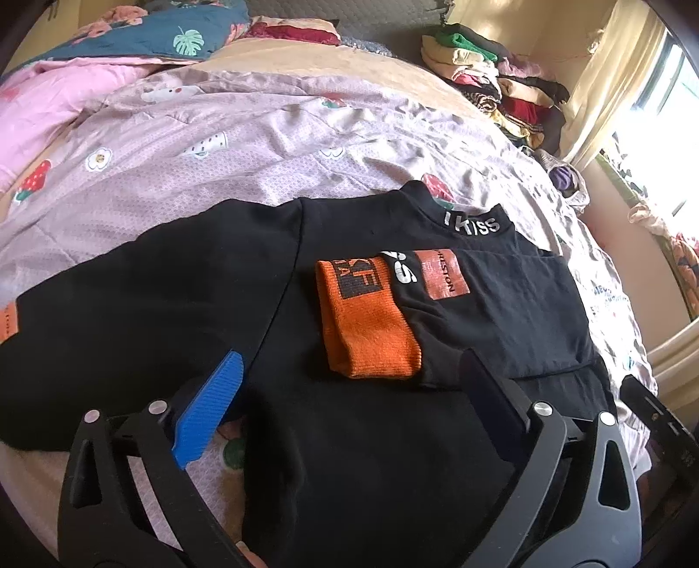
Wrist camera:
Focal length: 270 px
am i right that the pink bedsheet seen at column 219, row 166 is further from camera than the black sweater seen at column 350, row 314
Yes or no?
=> yes
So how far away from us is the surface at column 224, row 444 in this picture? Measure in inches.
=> 4.5 inches
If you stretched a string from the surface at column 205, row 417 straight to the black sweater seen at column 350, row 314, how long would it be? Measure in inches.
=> 4.3 inches
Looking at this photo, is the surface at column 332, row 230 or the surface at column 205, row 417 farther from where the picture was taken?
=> the surface at column 332, row 230
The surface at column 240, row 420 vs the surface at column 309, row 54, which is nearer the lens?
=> the surface at column 240, row 420
